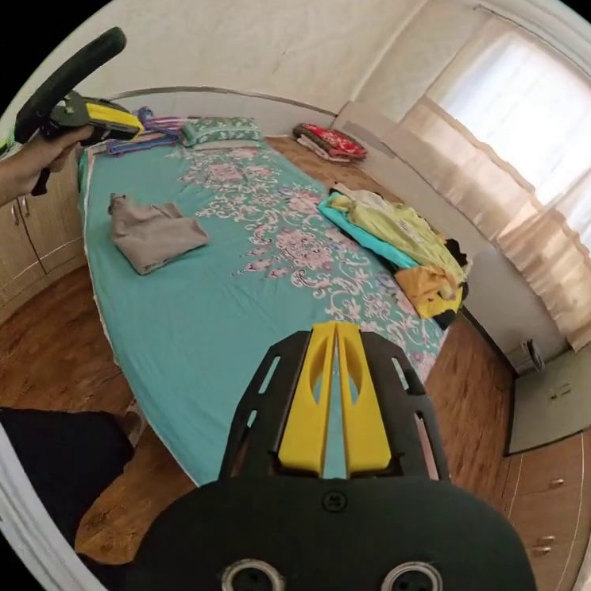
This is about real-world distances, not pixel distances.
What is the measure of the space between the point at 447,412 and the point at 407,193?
74.00 inches

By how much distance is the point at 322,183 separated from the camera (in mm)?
1316

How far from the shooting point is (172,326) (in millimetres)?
461

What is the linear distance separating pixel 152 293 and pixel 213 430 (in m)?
0.352

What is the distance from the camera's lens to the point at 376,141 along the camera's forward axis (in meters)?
1.805

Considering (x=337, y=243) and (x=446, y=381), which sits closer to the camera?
(x=337, y=243)

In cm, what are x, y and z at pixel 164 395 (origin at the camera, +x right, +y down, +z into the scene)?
(-26.1, 18.2, 36.9)

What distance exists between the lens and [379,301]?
0.740m

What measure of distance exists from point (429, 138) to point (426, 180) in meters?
0.411

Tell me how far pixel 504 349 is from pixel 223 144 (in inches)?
127.53

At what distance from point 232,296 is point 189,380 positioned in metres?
0.237

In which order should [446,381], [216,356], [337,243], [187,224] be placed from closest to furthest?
[216,356] < [187,224] < [337,243] < [446,381]

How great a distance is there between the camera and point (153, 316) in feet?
1.528

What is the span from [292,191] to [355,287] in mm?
625

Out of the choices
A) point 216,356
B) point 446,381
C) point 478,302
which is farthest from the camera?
point 478,302

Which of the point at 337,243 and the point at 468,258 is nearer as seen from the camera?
the point at 337,243

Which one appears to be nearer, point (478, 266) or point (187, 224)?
point (187, 224)

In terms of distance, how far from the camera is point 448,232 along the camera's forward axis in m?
1.648

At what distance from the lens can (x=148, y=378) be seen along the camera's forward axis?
14.92 inches

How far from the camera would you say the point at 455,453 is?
98.6cm

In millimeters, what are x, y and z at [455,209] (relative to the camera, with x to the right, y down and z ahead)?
(1332, -799, 1546)

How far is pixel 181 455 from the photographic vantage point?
31.2 centimetres

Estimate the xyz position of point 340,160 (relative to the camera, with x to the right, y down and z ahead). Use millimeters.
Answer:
(347, -1187, 1750)
